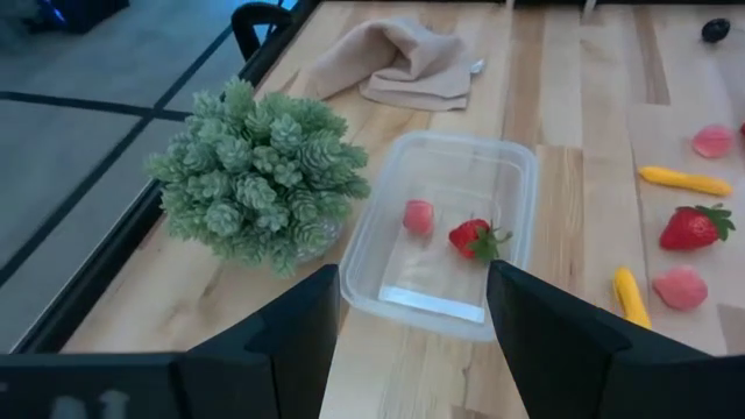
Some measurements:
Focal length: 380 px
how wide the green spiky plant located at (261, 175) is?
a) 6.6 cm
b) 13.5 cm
b
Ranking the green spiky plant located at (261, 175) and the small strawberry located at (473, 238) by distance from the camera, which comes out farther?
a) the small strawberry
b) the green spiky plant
a
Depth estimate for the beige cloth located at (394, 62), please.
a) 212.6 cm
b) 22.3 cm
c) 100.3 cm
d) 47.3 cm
d
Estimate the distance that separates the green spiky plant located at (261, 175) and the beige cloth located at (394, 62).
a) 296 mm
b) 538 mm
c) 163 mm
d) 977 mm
a
